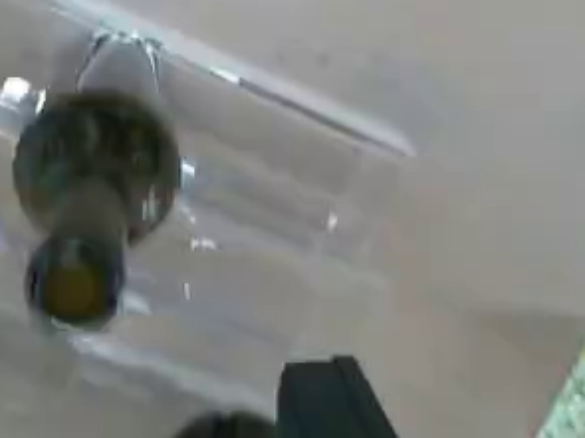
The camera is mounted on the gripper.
Q: please estimate depth for point (x=413, y=185)
A: 0.605 metres
Q: Estimate the camera's range to point (x=389, y=8).
A: 0.557 metres
Q: Point (x=312, y=12) vs point (x=417, y=331): is the first one nearer the camera? Answer yes or no.
A: Yes
Q: How much distance separates the camera from point (x=260, y=300)?
A: 0.610 metres
Q: What distance separates point (x=461, y=345) from the camera?
A: 0.658 metres
Q: Say the depth of point (x=361, y=357).
A: 0.644 metres
Q: Estimate how far point (x=312, y=12) lies from point (x=361, y=357) in the physical scene.
A: 0.277 metres
